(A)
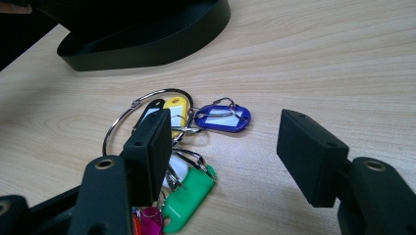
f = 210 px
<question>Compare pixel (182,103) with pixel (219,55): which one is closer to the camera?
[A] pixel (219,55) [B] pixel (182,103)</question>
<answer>[B] pixel (182,103)</answer>
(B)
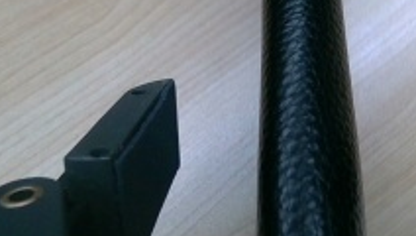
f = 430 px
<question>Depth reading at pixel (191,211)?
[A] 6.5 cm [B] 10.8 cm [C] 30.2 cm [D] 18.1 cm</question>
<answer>[D] 18.1 cm</answer>
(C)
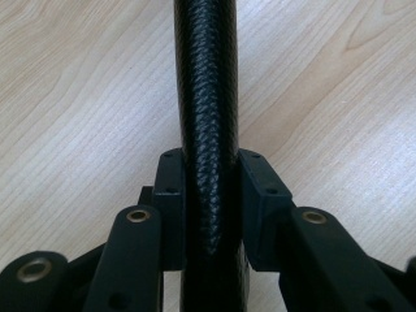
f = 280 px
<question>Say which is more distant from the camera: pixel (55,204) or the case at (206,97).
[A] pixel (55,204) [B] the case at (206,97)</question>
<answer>[A] pixel (55,204)</answer>
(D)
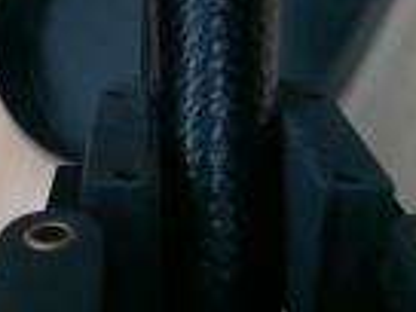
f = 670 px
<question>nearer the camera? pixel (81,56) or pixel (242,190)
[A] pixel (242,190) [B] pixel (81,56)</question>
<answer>[A] pixel (242,190)</answer>
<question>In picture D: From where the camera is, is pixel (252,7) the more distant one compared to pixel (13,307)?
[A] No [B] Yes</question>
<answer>[B] Yes</answer>
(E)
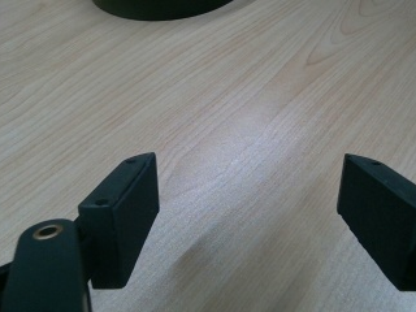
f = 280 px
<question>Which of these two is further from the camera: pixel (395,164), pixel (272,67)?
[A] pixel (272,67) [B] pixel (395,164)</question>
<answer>[A] pixel (272,67)</answer>
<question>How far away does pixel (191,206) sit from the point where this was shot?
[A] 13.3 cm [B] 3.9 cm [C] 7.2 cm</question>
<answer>[A] 13.3 cm</answer>
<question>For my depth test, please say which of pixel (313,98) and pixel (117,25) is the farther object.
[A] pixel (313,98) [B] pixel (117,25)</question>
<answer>[B] pixel (117,25)</answer>
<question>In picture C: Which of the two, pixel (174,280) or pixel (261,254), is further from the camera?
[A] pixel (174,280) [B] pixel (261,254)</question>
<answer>[A] pixel (174,280)</answer>
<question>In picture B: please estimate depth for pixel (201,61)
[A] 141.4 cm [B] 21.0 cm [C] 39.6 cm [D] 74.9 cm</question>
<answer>[B] 21.0 cm</answer>
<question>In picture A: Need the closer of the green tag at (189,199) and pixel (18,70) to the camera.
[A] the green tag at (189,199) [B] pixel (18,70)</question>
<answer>[A] the green tag at (189,199)</answer>
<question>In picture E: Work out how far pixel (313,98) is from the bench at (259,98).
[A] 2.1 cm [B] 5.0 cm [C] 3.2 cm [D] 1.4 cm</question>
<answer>[C] 3.2 cm</answer>
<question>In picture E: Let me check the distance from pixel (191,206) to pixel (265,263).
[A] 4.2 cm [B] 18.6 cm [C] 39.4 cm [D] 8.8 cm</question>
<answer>[A] 4.2 cm</answer>
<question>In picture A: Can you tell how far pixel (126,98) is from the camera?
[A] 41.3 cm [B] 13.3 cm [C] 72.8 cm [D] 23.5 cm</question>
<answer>[D] 23.5 cm</answer>
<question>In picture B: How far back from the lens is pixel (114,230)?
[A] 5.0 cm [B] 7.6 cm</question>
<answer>[B] 7.6 cm</answer>
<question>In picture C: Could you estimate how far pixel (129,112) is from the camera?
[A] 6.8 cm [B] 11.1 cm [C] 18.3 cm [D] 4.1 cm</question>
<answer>[C] 18.3 cm</answer>
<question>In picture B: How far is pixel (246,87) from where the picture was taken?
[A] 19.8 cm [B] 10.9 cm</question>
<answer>[A] 19.8 cm</answer>
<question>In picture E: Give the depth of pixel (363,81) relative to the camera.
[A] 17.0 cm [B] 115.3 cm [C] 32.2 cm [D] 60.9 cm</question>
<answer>[A] 17.0 cm</answer>
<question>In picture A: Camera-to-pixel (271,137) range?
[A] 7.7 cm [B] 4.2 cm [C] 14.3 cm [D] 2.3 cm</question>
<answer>[C] 14.3 cm</answer>
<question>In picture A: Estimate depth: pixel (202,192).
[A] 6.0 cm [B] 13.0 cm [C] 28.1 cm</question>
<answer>[B] 13.0 cm</answer>
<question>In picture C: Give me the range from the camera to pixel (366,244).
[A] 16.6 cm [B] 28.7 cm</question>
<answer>[A] 16.6 cm</answer>
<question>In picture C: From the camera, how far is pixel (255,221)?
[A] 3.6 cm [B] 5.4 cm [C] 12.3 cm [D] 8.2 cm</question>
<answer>[D] 8.2 cm</answer>
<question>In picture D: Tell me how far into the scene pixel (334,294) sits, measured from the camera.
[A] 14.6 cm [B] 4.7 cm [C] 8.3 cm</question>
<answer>[C] 8.3 cm</answer>
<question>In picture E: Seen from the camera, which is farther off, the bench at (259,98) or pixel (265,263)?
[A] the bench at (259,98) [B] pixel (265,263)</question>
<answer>[A] the bench at (259,98)</answer>
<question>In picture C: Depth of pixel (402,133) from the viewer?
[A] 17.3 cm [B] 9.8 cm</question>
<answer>[A] 17.3 cm</answer>
